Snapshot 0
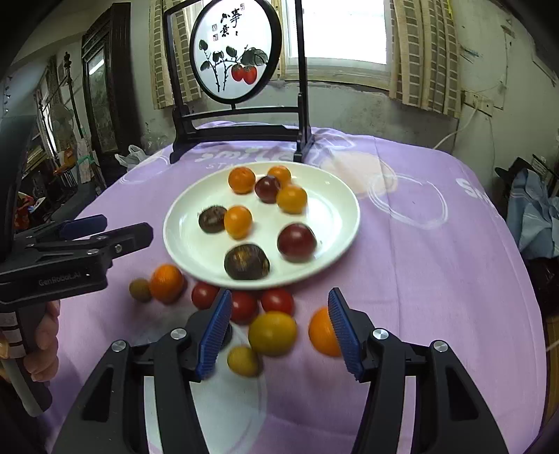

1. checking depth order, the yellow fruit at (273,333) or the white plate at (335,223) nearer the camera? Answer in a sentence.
In the depth comparison of the yellow fruit at (273,333) and the white plate at (335,223), the closer one is the yellow fruit.
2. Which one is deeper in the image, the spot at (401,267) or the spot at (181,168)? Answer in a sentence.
Given the spot at (181,168) and the spot at (401,267), the farther one from the lens is the spot at (181,168).
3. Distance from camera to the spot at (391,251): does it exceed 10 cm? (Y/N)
Y.
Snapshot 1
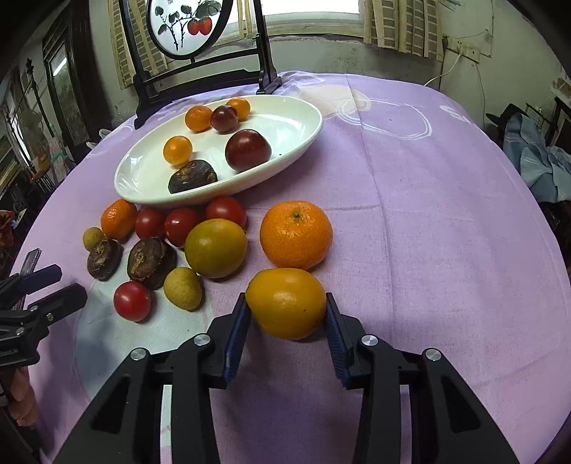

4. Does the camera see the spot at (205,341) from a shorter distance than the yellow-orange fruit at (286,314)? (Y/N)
Y.
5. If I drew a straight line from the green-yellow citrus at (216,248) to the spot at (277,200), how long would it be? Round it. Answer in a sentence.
The direct distance between the green-yellow citrus at (216,248) and the spot at (277,200) works out to 8 cm.
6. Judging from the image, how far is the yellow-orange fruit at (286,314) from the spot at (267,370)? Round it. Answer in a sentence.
distance from the yellow-orange fruit at (286,314) to the spot at (267,370) is roughly 4 cm
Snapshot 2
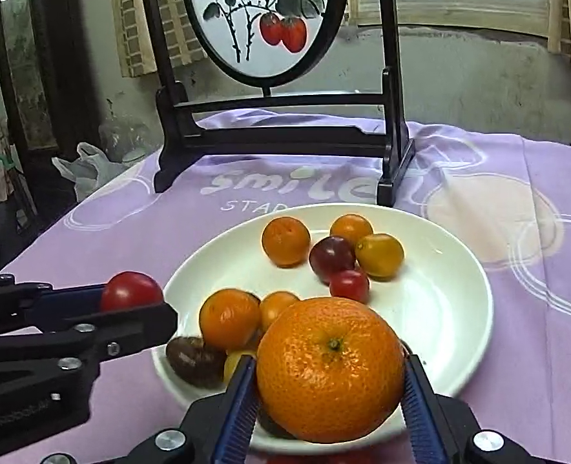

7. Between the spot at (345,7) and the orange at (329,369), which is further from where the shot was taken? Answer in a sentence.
Of the orange at (329,369) and the spot at (345,7), the more remote from the camera is the spot at (345,7).
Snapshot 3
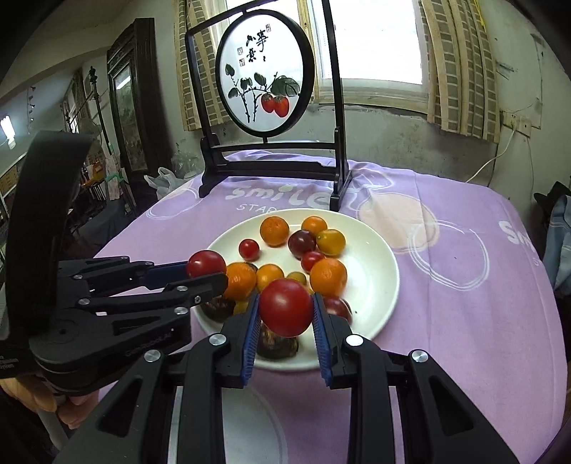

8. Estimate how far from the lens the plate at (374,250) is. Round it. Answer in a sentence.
Looking through the camera, the plate at (374,250) is about 28 cm away.
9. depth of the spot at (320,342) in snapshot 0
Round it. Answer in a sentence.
The picture puts the spot at (320,342) in snapshot 0 at a depth of 15 cm.
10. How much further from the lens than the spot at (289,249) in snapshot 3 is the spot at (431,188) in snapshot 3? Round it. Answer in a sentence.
Measured from the camera, the spot at (431,188) in snapshot 3 sits behind the spot at (289,249) in snapshot 3 by 9 cm.
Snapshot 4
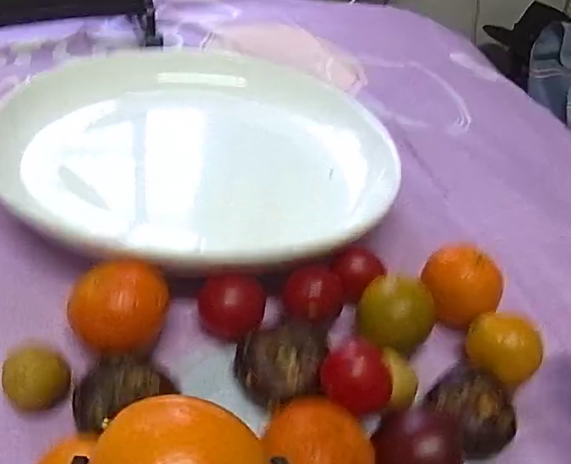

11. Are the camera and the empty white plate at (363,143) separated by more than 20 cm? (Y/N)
Y.
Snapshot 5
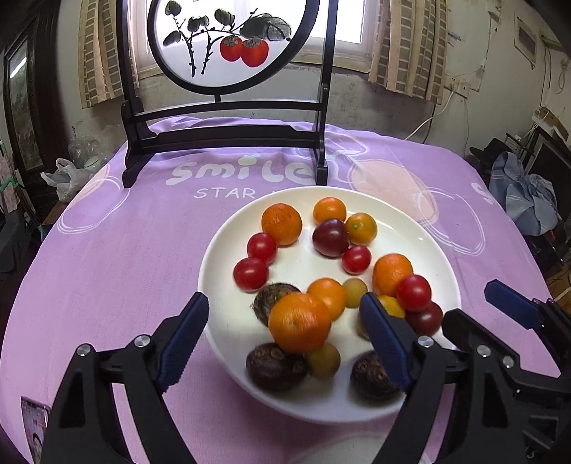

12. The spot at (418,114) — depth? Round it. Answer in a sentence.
In this image, the depth of the spot at (418,114) is roughly 84 cm.
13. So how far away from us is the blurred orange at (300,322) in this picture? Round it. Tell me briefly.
The blurred orange at (300,322) sits 14 cm from the camera.
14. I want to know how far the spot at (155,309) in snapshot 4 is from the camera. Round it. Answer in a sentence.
The camera depth at the spot at (155,309) in snapshot 4 is 20 cm.
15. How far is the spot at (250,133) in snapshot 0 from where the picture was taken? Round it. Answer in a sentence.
The spot at (250,133) in snapshot 0 lies at roughly 47 cm from the camera.
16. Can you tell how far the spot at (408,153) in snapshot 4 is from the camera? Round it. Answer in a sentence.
The spot at (408,153) in snapshot 4 has a depth from the camera of 40 cm.
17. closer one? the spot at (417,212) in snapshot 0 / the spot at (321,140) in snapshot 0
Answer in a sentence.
Measured from the camera, the closer of the spot at (417,212) in snapshot 0 and the spot at (321,140) in snapshot 0 is the spot at (417,212) in snapshot 0.
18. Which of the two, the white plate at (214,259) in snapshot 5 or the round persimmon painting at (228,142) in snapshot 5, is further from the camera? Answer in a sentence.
Measured from the camera, the farther of the white plate at (214,259) in snapshot 5 and the round persimmon painting at (228,142) in snapshot 5 is the round persimmon painting.
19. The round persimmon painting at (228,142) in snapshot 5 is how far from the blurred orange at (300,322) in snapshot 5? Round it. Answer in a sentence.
distance from the blurred orange at (300,322) in snapshot 5 to the round persimmon painting at (228,142) in snapshot 5 is roughly 33 cm
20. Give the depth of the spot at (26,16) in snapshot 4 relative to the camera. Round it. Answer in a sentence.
The camera sees the spot at (26,16) in snapshot 4 at a depth of 44 cm.
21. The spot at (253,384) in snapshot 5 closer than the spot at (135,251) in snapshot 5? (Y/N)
Y.
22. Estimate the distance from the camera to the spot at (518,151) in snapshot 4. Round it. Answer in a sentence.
The distance between the lens and the spot at (518,151) in snapshot 4 is 45 cm.
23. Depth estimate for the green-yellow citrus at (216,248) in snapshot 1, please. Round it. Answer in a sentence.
In camera coordinates, the green-yellow citrus at (216,248) in snapshot 1 has a depth of 12 cm.
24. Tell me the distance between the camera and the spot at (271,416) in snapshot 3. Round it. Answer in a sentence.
From the lens, the spot at (271,416) in snapshot 3 is about 16 cm away.
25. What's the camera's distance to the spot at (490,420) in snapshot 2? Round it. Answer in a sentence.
The depth of the spot at (490,420) in snapshot 2 is 20 cm.
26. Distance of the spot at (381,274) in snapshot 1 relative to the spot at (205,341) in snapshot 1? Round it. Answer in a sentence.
The Euclidean distance from the spot at (205,341) in snapshot 1 to the spot at (381,274) in snapshot 1 measures 11 cm.
